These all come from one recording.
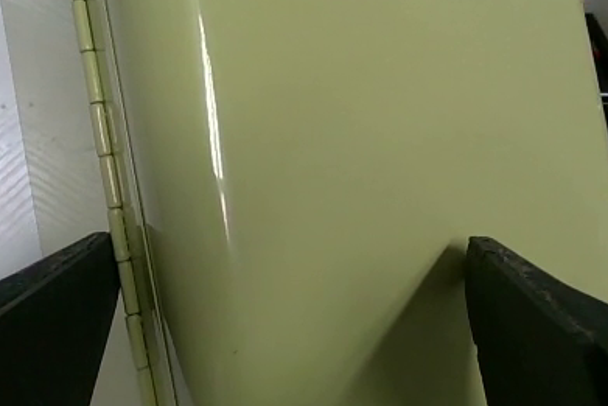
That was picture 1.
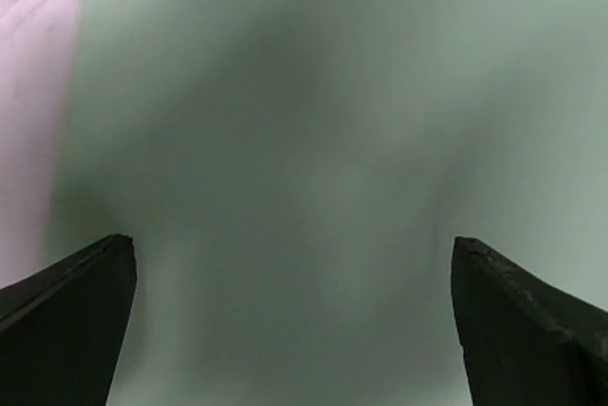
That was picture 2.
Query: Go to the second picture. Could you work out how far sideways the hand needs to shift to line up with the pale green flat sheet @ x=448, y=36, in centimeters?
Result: 3.8cm to the right
